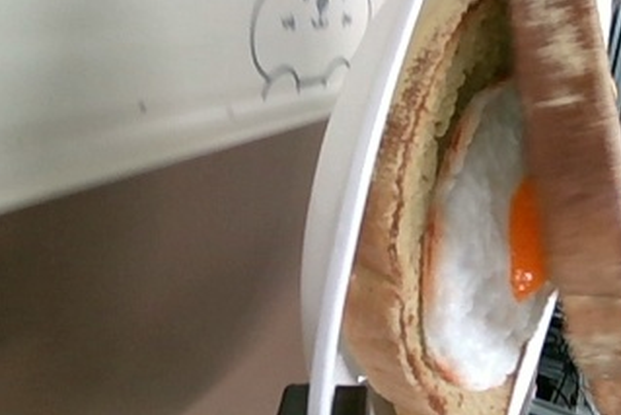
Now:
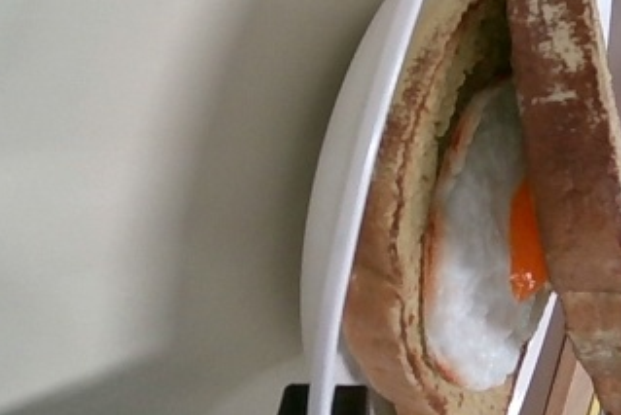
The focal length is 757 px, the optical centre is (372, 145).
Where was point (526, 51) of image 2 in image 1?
moved
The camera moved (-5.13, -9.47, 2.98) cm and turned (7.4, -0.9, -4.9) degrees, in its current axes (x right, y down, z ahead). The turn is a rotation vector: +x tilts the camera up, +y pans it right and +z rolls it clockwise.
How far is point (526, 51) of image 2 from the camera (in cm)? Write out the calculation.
Same point in image 1: it moved, so can't triangulate
Estimated depth ≈ 16.5 cm
